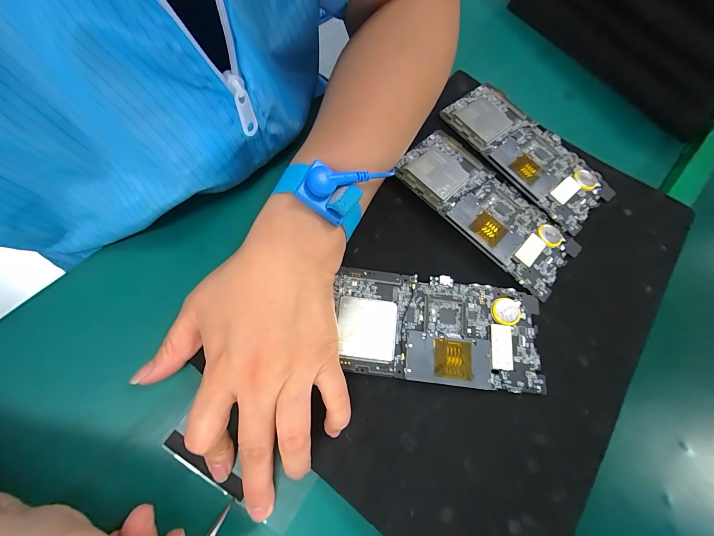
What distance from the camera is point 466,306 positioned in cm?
22.8

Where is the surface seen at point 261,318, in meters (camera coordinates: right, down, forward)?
(-0.054, 0.029, 0.178)

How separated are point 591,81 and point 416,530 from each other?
1.457 ft

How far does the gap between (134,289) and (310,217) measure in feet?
0.494

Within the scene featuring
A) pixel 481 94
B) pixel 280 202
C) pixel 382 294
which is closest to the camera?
pixel 280 202

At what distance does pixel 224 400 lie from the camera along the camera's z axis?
0.578 feet

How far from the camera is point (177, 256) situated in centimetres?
23.7

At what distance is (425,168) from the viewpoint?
25.8 centimetres

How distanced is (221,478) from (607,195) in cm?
36.3

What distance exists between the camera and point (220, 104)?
17.7cm

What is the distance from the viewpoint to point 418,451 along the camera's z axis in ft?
0.658

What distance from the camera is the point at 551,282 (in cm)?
23.6

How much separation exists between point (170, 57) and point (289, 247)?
103mm

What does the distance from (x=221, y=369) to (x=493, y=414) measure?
17.0 cm

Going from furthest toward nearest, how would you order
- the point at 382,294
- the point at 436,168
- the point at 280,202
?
the point at 436,168, the point at 382,294, the point at 280,202

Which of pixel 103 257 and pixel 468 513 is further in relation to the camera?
pixel 103 257

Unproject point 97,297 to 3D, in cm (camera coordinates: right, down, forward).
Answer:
(-18.5, 2.1, 22.5)

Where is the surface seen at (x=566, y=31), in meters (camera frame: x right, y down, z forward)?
(0.223, -0.251, 0.335)

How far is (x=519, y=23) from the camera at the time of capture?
350 millimetres

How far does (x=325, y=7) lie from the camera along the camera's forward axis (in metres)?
0.218

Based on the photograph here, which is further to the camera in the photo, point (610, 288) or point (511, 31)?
point (511, 31)

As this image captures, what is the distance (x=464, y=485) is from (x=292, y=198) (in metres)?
0.201

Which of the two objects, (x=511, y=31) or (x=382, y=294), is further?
(x=511, y=31)
